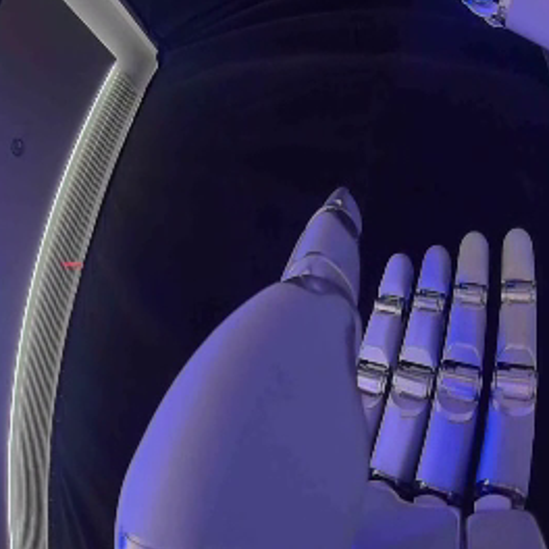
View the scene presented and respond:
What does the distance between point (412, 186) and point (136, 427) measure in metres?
0.895

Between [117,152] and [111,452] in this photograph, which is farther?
[117,152]

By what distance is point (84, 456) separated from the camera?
0.801m

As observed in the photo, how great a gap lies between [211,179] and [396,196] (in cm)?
56.2

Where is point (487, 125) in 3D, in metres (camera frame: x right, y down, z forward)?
(0.522, -0.320, 0.559)

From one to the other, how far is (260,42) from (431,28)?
67.2 centimetres

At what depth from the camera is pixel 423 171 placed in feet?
1.951

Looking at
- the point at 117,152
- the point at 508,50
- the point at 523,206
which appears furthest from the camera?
the point at 117,152

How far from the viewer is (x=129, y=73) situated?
135.7 centimetres

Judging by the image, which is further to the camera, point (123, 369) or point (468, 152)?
point (123, 369)

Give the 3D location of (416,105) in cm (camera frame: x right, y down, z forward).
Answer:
(36.9, -37.6, 66.1)

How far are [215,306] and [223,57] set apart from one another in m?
0.962

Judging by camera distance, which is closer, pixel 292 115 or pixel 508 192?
pixel 508 192

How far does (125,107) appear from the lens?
4.343 ft

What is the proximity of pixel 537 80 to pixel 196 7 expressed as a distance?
5.334 ft

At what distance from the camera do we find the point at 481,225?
498mm

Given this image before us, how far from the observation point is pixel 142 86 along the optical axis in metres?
1.405

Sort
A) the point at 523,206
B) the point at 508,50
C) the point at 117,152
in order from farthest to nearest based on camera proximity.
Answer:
the point at 117,152, the point at 508,50, the point at 523,206

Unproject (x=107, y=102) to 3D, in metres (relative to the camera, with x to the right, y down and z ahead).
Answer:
(-0.867, -0.714, 1.256)

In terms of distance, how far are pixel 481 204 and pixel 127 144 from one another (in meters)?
1.452

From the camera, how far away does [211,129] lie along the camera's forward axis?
3.235ft

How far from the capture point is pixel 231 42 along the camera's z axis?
1189mm

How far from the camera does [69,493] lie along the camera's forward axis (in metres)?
0.789
